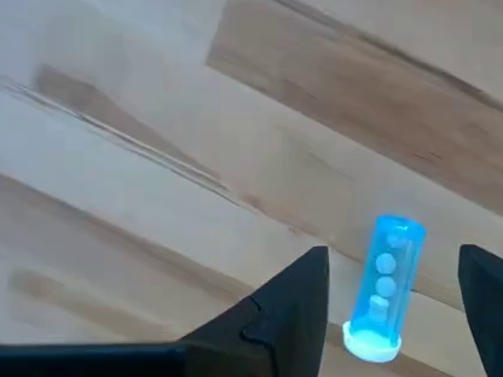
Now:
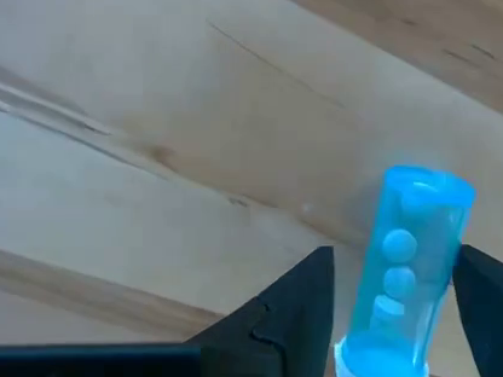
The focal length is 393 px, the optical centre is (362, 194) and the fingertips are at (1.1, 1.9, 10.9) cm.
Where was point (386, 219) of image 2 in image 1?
[377, 246]
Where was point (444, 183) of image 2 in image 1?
[410, 225]
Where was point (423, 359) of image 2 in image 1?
[398, 334]
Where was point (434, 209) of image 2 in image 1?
[405, 242]
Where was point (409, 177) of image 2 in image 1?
[389, 222]
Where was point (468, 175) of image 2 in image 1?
[428, 223]
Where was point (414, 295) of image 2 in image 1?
[393, 295]
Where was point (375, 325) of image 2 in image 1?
[371, 313]
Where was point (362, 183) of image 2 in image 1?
[364, 224]
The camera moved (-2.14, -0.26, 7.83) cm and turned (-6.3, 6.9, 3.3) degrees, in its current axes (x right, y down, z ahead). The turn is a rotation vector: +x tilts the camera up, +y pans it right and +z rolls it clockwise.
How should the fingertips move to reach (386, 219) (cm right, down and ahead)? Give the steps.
Same point in image 1: (377, 246)
Lens distortion: small
With the camera's turn undone = (377, 246) rotated by (6.3, -6.9, -3.3) degrees = (331, 203)
Shift in x = 331 - 386 = -55 px
Pixels from centre = 331 - 362 = -31 px
Depth = (focal length * move right - pixels from centre * move ahead) / shift = (393 * (-2.14) - (-31) * 7.83) / (-55) = (-841.02 - (-242.73)) / (-55) = -598.29 / (-55) = 10.9 cm
Right of the camera = (x - centre x) * depth / focal length = (386 - 362) * 10.9 / 393 = 0.7 cm
Down from the camera = (y - centre y) * depth / focal length = (219 - 194) * 10.9 / 393 = 0.7 cm
From the fingertips = (right, down, depth) - fingertips = (0.7, 0.7, 10.9) - (1.1, 1.9, 10.9) = (-0.4, -1.2, 0.0) cm
Would the fingertips close on that exact spot? maybe
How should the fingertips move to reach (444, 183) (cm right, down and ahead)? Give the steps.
Same point in image 1: (410, 225)
Lens distortion: small
With the camera's turn undone = (410, 225) rotated by (6.3, -6.9, -3.3) degrees = (363, 180)
Shift in x = 363 - 444 = -81 px
Pixels from centre = 363 - 362 = 1 px
Depth = (focal length * move right - pixels from centre * move ahead) / shift = (393 * (-2.14) - 1 * 7.83) / (-81) = (-841.02 - 7.83) / (-81) = -848.85 / (-81) = 10.5 cm
Right of the camera = (x - centre x) * depth / focal length = (444 - 362) * 10.5 / 393 = 2.2 cm
Down from the camera = (y - centre y) * depth / focal length = (183 - 194) * 10.5 / 393 = -0.3 cm
From the fingertips = (right, down, depth) - fingertips = (2.2, -0.3, 10.5) - (1.1, 1.9, 10.9) = (1.1, -2.2, -0.4) cm
Would the fingertips close on that exact spot? no
